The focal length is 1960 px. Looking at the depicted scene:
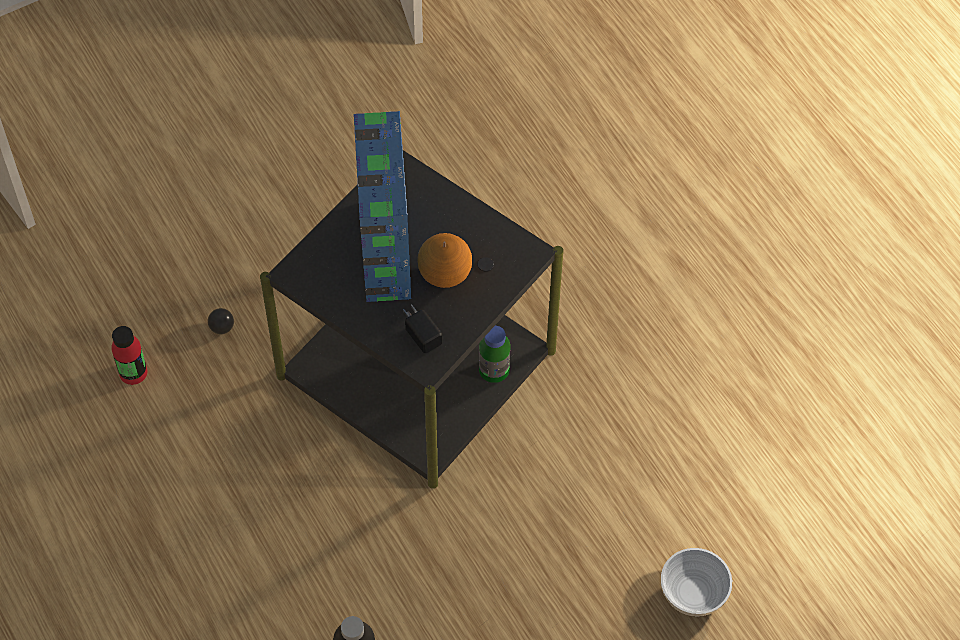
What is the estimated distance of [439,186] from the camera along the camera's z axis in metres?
2.78

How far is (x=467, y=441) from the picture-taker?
113.02 inches

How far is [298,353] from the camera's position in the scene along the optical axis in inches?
115.77

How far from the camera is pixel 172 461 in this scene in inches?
112.77

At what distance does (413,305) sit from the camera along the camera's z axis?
2679mm

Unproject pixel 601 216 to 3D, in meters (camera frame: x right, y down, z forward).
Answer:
(0.191, -0.163, 3.093)

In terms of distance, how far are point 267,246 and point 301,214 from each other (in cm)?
7.9

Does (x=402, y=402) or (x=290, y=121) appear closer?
(x=402, y=402)

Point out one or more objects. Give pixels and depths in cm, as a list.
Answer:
- plug (423,330): 262.3 cm
- bottle (128,356): 286.4 cm

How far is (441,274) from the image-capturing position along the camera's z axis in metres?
2.65

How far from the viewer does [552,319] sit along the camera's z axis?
2.87 meters

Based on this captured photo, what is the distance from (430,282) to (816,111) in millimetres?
867

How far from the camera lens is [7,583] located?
9.065 feet

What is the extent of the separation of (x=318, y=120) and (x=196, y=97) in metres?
0.21

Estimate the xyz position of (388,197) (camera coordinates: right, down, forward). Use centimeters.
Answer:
(-11.8, -15.7, 252.3)

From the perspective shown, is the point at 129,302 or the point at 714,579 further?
the point at 129,302

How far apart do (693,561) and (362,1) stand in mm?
1152
